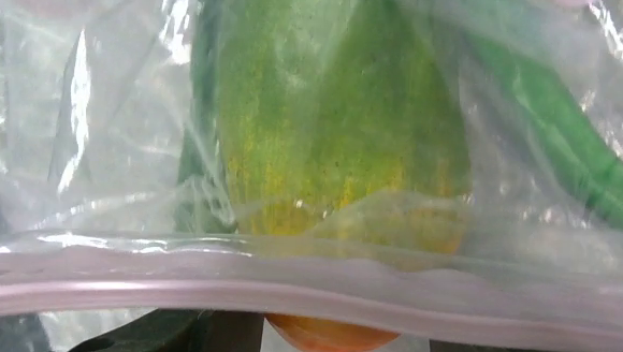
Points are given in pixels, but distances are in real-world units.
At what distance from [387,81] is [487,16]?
0.048 metres

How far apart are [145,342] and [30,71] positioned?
0.191 metres

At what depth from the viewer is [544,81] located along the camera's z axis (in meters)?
0.168

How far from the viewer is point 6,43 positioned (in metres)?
0.225

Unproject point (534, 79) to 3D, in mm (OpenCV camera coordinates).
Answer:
(84, -36, 168)

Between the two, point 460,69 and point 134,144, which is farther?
point 134,144

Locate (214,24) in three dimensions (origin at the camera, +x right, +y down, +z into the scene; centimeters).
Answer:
(-3.6, -5.8, 18.7)

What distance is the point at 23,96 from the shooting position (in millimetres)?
228

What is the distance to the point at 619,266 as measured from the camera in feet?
0.570

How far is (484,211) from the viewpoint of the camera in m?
0.181

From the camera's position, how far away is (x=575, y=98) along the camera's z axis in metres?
0.166

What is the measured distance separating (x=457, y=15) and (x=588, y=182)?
3.21 inches

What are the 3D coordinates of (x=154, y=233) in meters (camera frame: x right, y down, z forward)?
(-0.069, 0.026, 0.216)

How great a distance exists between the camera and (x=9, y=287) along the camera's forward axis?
234 mm

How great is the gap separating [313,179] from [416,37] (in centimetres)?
6.9

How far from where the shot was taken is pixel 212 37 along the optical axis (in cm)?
18.7

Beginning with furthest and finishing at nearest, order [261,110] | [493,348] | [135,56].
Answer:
[135,56]
[261,110]
[493,348]

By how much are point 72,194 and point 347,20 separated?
0.494 ft

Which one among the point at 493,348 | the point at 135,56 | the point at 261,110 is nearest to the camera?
the point at 493,348

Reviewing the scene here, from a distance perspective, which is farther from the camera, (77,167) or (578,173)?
(77,167)

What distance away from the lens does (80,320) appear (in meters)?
0.239

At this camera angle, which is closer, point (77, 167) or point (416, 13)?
point (416, 13)

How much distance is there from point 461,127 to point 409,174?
30 mm
